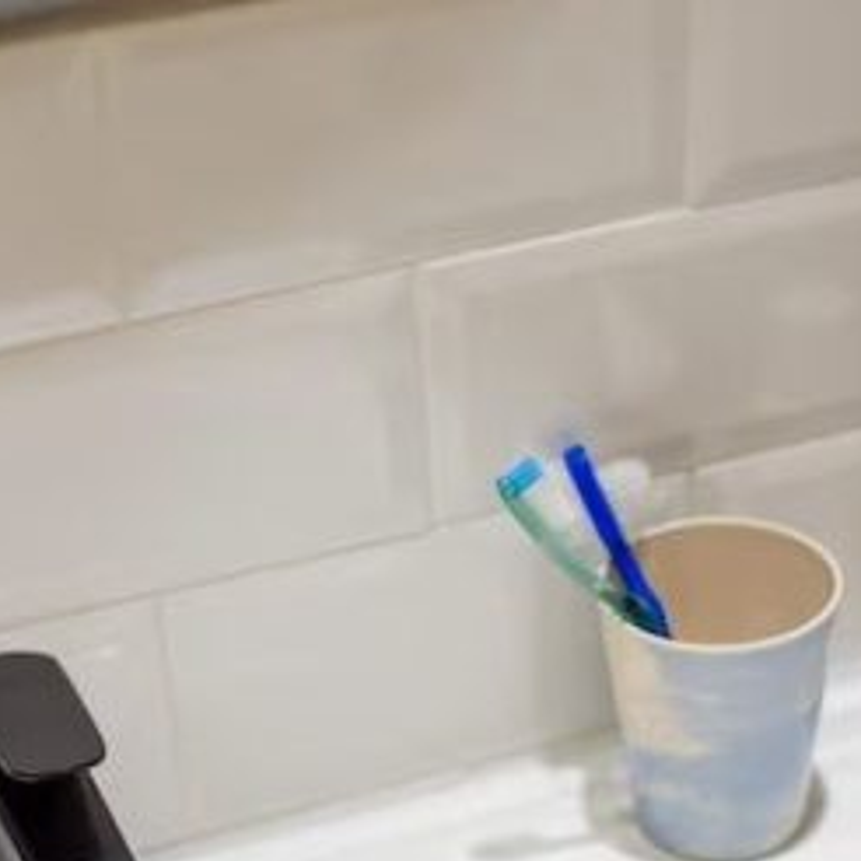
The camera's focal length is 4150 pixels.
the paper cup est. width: 0.07m
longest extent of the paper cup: 0.12m
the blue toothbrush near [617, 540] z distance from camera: 1.41m
